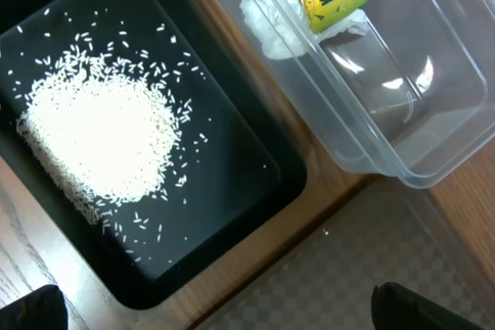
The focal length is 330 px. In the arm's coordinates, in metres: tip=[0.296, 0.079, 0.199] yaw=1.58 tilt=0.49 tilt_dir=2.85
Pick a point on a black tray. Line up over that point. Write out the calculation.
Black tray: at (248, 175)
Where the gripper would land: (181, 224)
Offset right in the image ≈ 0.060 m
Offset up in the image ≈ 0.045 m
Image right, in the arm's axes = (cos(yaw), sin(yaw)) = (cos(1.58), sin(1.58)) = (-0.009, 1.000)
Image up, in the arm's axes = (-sin(yaw), cos(yaw)) = (-1.000, -0.009)
Move = offset right · image right + offset up · image up = 0.060 · (-0.009, 1.000) + 0.045 · (-1.000, -0.009) = (-0.046, 0.060) m
Target = tip + move = (0.296, 0.079) + (-0.046, 0.060) = (0.250, 0.139) m
Distance to move = √((-0.046)² + 0.060²) = 0.076 m
Already lined up (within 0.02 m)? 0.076 ≥ 0.02, so no
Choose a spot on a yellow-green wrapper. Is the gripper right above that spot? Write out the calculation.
Yellow-green wrapper: at (320, 15)
Where the gripper would land: (181, 224)
Offset right in the image ≈ 0.111 m
Offset up in the image ≈ 0.177 m
Image right, in the arm's axes = (cos(yaw), sin(yaw)) = (cos(1.58), sin(1.58)) = (-0.009, 1.000)
Image up, in the arm's axes = (-sin(yaw), cos(yaw)) = (-1.000, -0.009)
Move = offset right · image right + offset up · image up = 0.111 · (-0.009, 1.000) + 0.177 · (-1.000, -0.009) = (-0.178, 0.109) m
Target = tip + move = (0.296, 0.079) + (-0.178, 0.109) = (0.118, 0.188) m
Distance to move = √((-0.178)² + 0.109²) = 0.209 m
Lined up (within 0.02 m)? 0.209 ≥ 0.02, so no
